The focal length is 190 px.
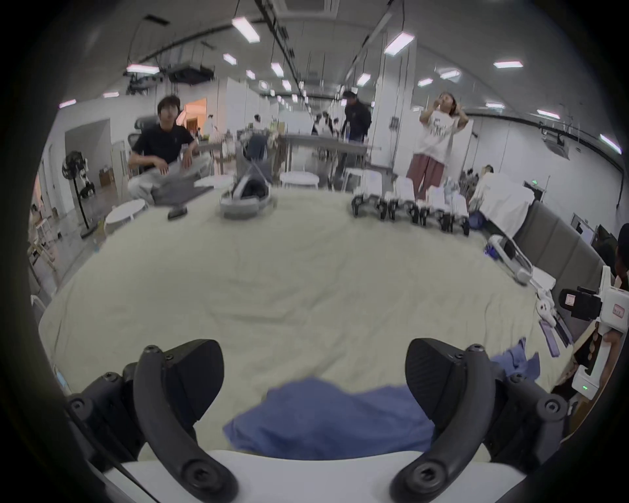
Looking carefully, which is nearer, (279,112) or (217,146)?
(217,146)

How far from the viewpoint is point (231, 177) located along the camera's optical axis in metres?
1.214

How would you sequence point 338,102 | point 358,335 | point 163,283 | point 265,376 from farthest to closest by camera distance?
point 338,102, point 163,283, point 358,335, point 265,376

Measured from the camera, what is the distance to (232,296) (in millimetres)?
346

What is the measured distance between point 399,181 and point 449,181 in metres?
1.006

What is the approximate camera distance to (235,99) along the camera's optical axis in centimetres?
479.0

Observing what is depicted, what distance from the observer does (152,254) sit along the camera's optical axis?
1.363ft

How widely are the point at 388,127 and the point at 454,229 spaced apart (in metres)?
5.566

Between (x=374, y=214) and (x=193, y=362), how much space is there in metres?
0.844

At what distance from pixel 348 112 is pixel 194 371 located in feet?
10.606

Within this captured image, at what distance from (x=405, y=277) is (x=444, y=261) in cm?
22.7

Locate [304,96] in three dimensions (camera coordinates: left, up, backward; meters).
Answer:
(0.404, 6.114, -5.616)

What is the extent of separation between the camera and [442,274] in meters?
0.475

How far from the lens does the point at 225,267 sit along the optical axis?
1.363 ft

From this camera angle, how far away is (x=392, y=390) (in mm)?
212

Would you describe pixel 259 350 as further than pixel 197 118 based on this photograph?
No

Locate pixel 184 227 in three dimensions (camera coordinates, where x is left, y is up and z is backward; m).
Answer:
(0.472, 0.089, -0.558)

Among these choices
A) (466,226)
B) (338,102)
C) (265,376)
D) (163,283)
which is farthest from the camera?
(338,102)

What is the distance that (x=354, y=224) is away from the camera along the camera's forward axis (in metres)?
0.681

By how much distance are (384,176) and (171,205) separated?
4906 millimetres

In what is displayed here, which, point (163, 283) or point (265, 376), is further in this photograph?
point (163, 283)

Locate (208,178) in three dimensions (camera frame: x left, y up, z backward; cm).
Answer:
(80.7, 55.0, -118.2)

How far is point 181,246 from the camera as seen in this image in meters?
0.465
